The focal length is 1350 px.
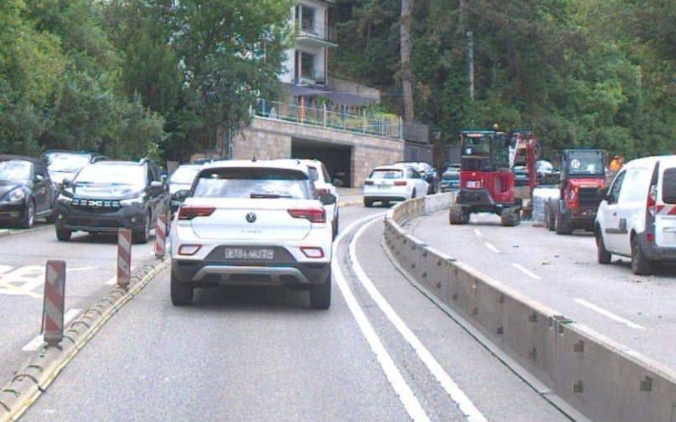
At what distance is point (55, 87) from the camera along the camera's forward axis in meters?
41.4

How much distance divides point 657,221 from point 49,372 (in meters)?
13.1

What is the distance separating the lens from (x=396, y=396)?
9208 millimetres

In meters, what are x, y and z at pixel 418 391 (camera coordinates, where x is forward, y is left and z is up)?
(9.37, -0.55, -1.18)

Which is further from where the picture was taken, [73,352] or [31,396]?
[73,352]

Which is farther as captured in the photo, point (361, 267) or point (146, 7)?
point (146, 7)

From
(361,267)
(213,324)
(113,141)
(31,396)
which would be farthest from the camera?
(113,141)

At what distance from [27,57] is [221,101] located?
19494mm

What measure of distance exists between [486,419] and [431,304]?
285 inches

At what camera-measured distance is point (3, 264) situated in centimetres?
1917

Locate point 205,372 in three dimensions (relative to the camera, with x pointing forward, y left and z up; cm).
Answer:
(1006, 99, -115)

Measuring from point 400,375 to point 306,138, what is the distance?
191ft

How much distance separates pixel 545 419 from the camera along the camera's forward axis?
854cm

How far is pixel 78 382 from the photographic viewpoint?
935 cm

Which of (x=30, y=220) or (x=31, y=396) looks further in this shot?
(x=30, y=220)

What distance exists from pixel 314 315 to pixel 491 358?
3169mm

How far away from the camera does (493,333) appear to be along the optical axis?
12.5 metres

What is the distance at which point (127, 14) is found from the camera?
197 ft

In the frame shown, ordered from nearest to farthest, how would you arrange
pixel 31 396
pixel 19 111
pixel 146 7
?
pixel 31 396 → pixel 19 111 → pixel 146 7

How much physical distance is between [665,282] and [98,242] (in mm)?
10832

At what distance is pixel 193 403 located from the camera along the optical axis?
342 inches

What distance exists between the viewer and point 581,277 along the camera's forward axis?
2017cm

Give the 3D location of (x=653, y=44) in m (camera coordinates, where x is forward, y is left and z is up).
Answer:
(61.27, -14.14, 7.14)
